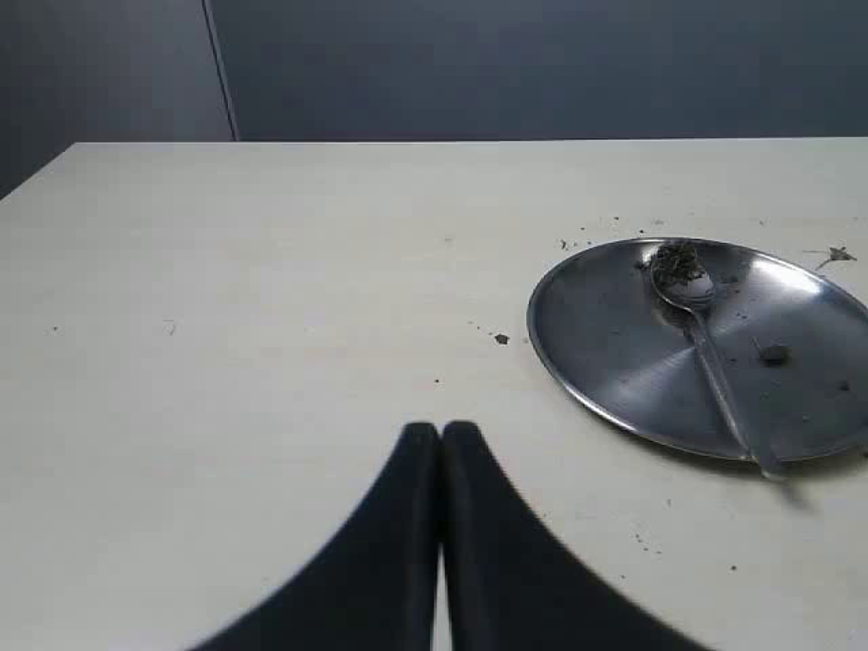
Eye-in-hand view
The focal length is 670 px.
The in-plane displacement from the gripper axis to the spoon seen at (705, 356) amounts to 15.5 cm to the right and 9.5 cm down.
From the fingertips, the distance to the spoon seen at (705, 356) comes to 30.5 cm.
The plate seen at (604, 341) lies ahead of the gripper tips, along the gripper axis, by 26.4 cm.
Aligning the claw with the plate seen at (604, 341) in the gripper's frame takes 10.1 cm to the right and 9.4 cm down.
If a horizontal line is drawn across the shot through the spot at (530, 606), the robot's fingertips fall above it.
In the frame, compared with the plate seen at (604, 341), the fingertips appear lower.
